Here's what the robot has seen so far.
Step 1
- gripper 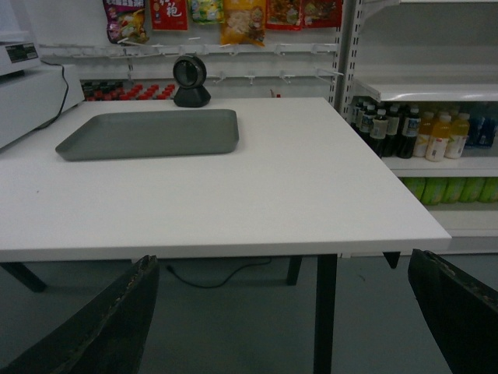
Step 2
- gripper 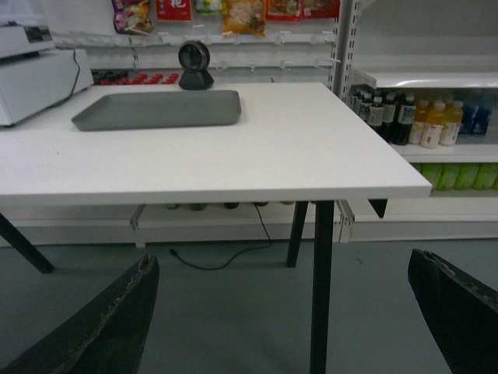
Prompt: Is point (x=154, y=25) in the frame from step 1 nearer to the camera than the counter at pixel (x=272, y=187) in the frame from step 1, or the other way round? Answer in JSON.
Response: {"answer": "counter at pixel (x=272, y=187) in the frame from step 1"}

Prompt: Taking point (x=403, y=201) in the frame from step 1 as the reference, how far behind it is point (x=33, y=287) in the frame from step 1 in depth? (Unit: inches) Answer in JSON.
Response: {"answer_in": 30.9}

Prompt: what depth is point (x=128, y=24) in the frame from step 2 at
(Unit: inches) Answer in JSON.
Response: {"answer_in": 50.1}

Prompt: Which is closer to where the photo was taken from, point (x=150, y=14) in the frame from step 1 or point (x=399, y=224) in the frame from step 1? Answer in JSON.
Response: {"answer": "point (x=399, y=224) in the frame from step 1"}

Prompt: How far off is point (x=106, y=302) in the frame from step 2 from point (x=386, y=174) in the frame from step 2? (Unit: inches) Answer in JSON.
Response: {"answer_in": 18.3}

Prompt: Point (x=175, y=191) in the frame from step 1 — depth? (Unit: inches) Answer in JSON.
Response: {"answer_in": 18.7}

